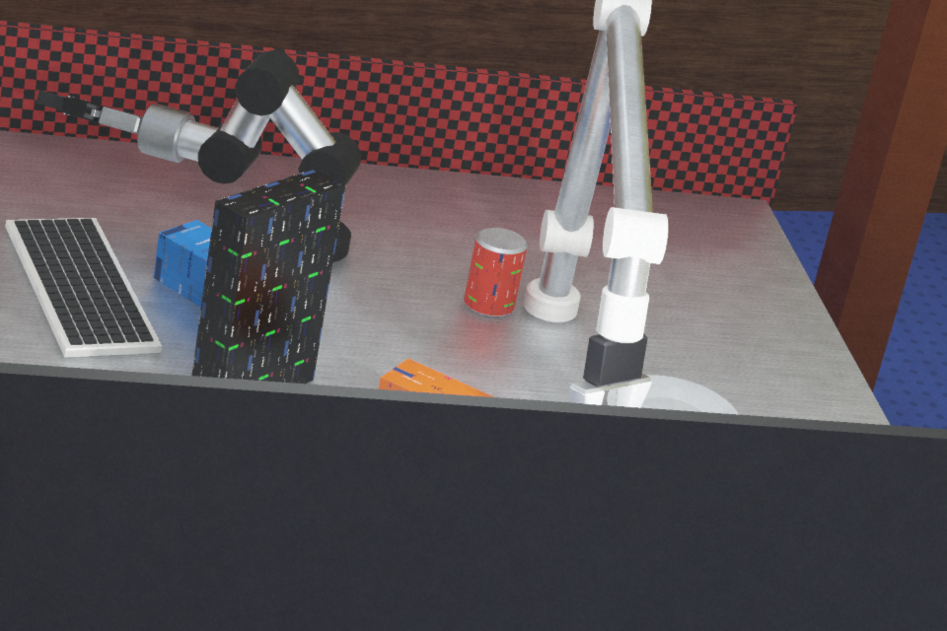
Q: How far away does pixel column 366, row 462 sit from the point where this was shot?
A: In camera coordinates, pixel column 366, row 462 has a depth of 8.0 feet.
Q: How far away does the box at column 268, row 280 sit from the point where this was shot?
A: In camera coordinates, the box at column 268, row 280 has a depth of 9.7 feet.
Q: How far away does the keyboard at column 82, row 288 sit from the point where this was shot?
A: In camera coordinates, the keyboard at column 82, row 288 has a depth of 10.5 feet.
Q: How far away does pixel column 574, row 375 sit from the point where this was shot?
A: In camera coordinates, pixel column 574, row 375 has a depth of 10.7 feet.
Q: How far away does the can at column 495, row 272 sit from the point where this was shot?
A: In camera coordinates, the can at column 495, row 272 has a depth of 11.0 feet.
Q: How far away does pixel column 76, row 254 sit from the point where this was shot?
A: In camera coordinates, pixel column 76, row 254 has a depth of 10.8 feet.
Q: Give me the depth of pixel column 524, row 476.
A: Along the camera's viewing axis, pixel column 524, row 476 is 8.2 feet out.
Q: How much distance lies between the keyboard at column 82, row 288 and pixel column 574, row 375, point to point?
A: Between the keyboard at column 82, row 288 and pixel column 574, row 375, the distance is 2.2 feet.
